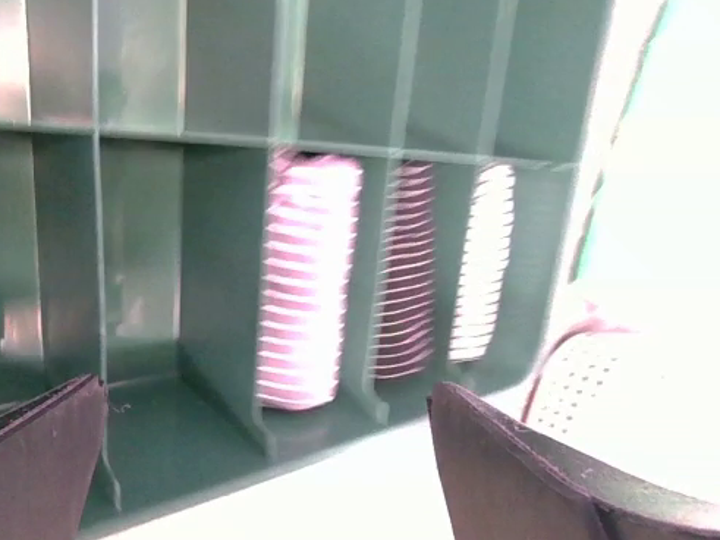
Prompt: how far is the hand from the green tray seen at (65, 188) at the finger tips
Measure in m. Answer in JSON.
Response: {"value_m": 0.096}

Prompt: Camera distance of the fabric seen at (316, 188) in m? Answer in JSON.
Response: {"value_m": 0.213}

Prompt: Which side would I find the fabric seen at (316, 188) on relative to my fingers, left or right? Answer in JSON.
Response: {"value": "right"}

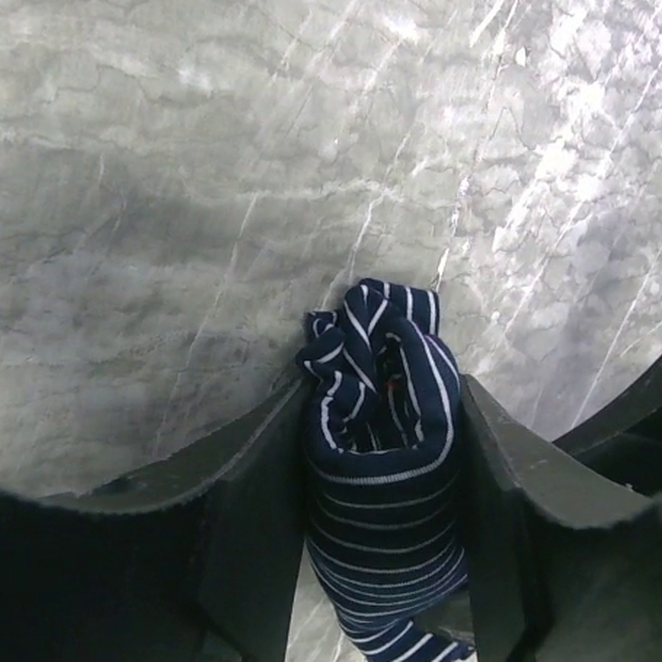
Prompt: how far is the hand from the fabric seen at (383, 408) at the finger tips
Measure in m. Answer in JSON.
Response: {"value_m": 0.011}

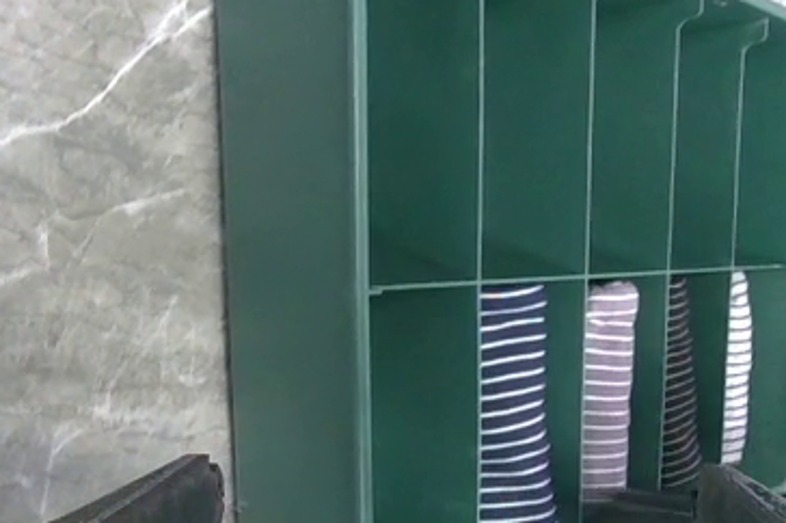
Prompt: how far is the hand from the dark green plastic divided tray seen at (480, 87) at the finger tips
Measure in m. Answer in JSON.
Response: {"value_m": 0.163}

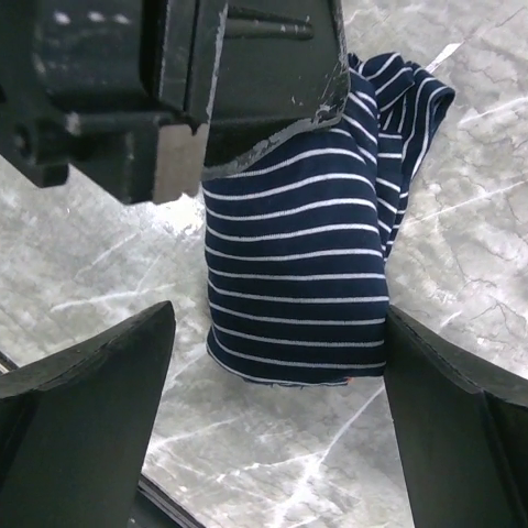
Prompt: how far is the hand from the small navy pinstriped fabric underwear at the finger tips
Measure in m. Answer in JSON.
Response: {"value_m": 0.038}

